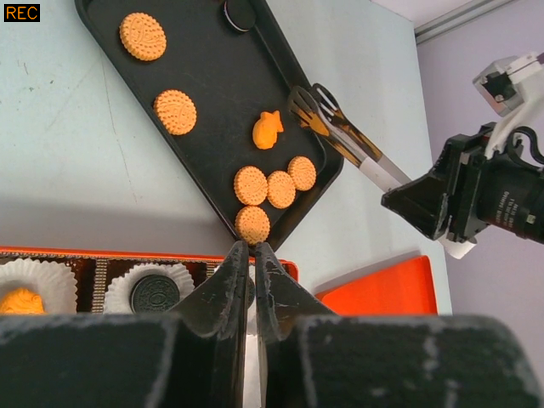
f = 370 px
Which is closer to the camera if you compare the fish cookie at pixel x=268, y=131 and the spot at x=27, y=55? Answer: the spot at x=27, y=55
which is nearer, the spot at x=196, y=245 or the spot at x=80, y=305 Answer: the spot at x=80, y=305
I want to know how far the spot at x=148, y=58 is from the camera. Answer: 37.2 cm
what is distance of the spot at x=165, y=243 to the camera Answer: 37.4 cm
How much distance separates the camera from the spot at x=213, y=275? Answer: 10.5 cm
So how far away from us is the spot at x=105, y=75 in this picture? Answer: 35.1 cm
